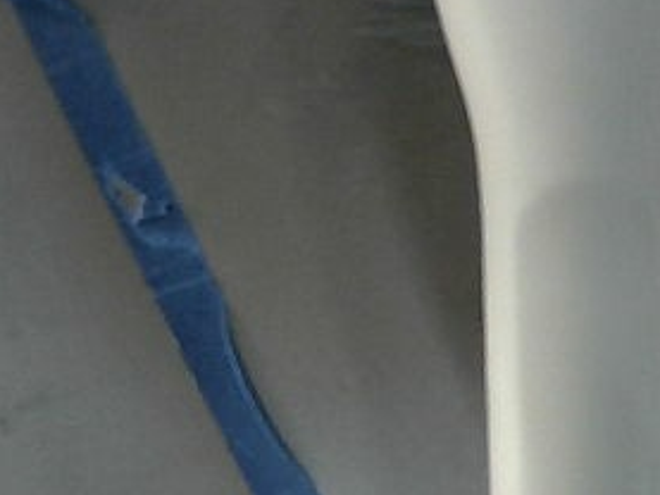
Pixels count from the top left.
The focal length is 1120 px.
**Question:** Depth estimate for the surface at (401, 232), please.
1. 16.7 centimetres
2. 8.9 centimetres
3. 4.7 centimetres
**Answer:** 1

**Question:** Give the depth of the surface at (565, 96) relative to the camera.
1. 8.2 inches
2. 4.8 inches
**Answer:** 2

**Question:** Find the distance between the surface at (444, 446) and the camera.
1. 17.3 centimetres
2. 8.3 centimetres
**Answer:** 1

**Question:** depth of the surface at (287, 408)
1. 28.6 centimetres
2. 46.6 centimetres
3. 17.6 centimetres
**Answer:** 3

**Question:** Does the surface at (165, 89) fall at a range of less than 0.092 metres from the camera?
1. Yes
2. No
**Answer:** 2

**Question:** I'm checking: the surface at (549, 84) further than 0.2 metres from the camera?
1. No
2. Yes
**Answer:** 1

